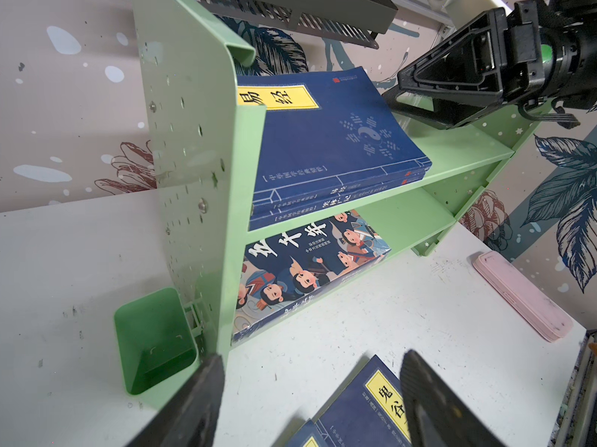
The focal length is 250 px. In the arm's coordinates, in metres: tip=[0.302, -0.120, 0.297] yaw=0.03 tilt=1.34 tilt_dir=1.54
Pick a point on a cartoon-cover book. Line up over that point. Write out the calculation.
Cartoon-cover book: at (303, 271)
Where the gripper would land: below the picture
Offset right in the picture ≈ 0.027 m
Offset up in the picture ≈ 0.145 m
Picture right, in the arm's axes = (cos(yaw), sin(yaw)) = (cos(0.03), sin(0.03)) = (1.000, 0.030)
Picture up, in the arm's axes = (-sin(yaw), cos(yaw)) = (-0.030, 1.000)
Move = offset right × picture right + offset up × picture up = 0.027 × (1.000, 0.030) + 0.145 × (-0.030, 1.000) = (0.023, 0.146) m
Target = tip + move = (0.302, -0.120) + (0.023, 0.146) = (0.325, 0.026) m
Distance to move = √(0.023² + 0.146²) = 0.148 m
Lined up before the move (within 0.02 m)? 0.148 ≥ 0.02, so no
